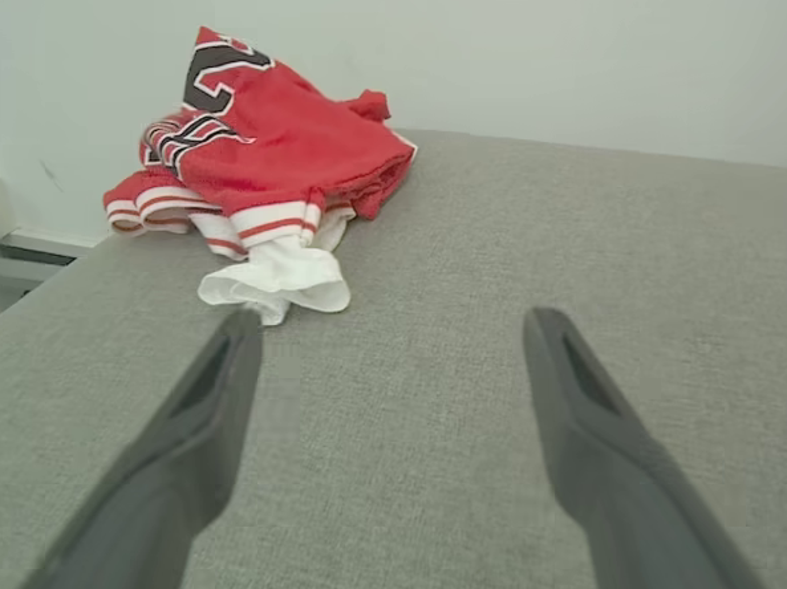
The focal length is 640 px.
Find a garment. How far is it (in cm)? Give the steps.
Pixel: (275, 161)
Edges: (146, 130), (347, 221)
Size in pixels = √((347 - 146)² + (221 - 130)²) = 221 px
Real size ≈ 13.2 cm
Distance from the camera = focal length · real size / size in pixels = 640 · 13.2 / 221 = 38.2 cm
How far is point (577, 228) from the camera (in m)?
0.363
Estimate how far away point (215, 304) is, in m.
0.323
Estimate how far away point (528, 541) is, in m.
0.213
